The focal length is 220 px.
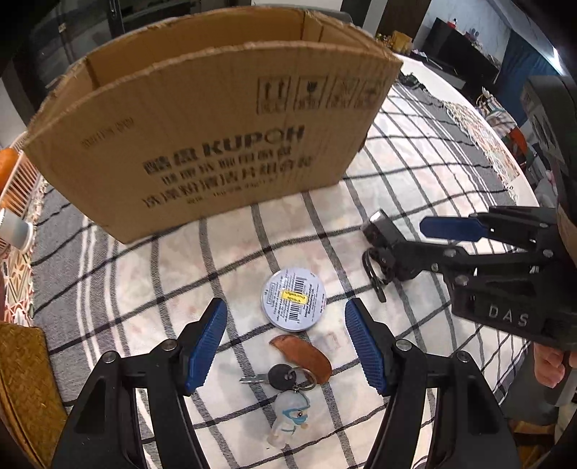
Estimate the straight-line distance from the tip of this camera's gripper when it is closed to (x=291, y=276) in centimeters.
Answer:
3.9

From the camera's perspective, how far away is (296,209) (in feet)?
0.688

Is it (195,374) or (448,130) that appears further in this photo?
(448,130)

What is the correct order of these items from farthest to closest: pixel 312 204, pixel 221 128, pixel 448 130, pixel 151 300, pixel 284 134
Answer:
pixel 448 130, pixel 312 204, pixel 151 300, pixel 284 134, pixel 221 128

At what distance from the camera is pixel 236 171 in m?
0.148

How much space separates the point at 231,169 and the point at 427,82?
2.298ft

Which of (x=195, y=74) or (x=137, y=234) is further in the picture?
(x=137, y=234)

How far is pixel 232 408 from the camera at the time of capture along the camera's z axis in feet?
0.462

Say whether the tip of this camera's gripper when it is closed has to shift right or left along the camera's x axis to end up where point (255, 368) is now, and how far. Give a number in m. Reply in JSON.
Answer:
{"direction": "left", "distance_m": 0.024}

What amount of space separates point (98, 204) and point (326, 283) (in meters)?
0.192

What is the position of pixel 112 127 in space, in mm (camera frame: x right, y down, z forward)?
(-84, -57, 71)

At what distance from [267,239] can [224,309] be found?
0.302ft

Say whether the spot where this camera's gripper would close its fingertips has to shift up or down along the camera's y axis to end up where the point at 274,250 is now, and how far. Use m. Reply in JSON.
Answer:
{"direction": "up", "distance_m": 0.031}

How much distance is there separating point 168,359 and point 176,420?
0.028 m

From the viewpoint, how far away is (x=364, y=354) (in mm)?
83

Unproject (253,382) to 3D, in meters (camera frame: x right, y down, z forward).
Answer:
(-0.026, 0.109, 0.151)

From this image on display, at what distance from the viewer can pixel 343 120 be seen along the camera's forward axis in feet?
0.424

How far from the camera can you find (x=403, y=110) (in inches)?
12.40

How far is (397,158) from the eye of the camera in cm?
25.7

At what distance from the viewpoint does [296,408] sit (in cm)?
12.6

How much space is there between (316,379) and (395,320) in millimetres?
92

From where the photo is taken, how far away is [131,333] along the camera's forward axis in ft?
0.492

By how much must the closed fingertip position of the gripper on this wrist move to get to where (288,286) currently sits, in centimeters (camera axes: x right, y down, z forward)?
(0.2, -0.4, 3.4)

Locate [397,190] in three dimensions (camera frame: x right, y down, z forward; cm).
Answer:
(13.4, -6.5, 23.6)

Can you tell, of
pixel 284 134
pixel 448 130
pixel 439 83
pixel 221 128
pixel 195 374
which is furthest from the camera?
pixel 439 83

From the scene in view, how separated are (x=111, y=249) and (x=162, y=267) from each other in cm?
6.7

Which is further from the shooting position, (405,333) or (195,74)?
(405,333)
